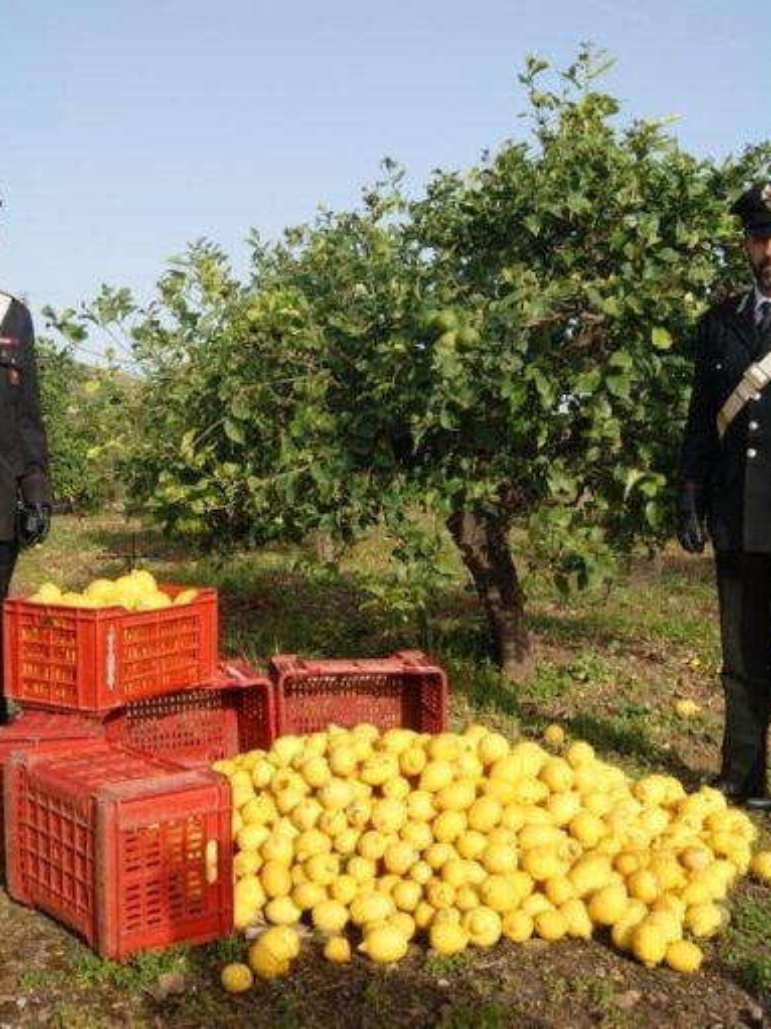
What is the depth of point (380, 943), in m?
3.727
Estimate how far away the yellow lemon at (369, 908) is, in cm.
388.9
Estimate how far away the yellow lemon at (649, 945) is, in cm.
370.9
